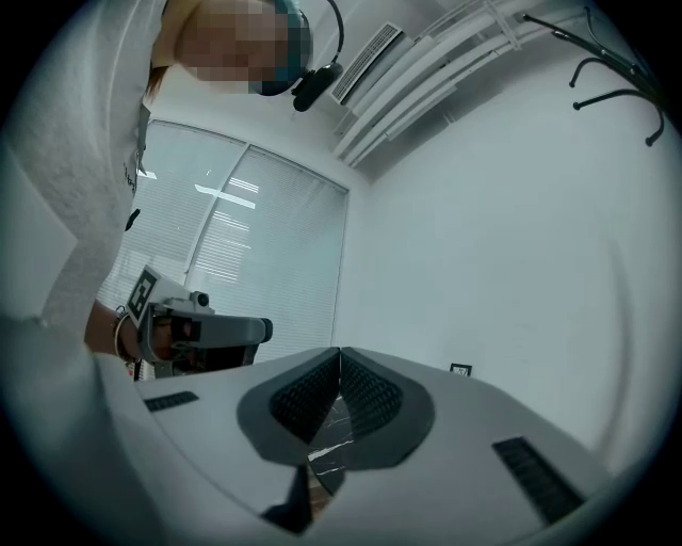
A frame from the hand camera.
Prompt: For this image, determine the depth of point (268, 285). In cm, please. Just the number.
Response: 107.6

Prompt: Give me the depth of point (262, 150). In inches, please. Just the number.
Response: 46.3

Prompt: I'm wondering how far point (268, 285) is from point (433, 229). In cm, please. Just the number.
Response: 123.1

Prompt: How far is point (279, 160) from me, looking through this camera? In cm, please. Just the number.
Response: 126.4

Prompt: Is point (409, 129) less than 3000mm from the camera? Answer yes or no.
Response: yes

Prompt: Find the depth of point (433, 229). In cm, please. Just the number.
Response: 103.1

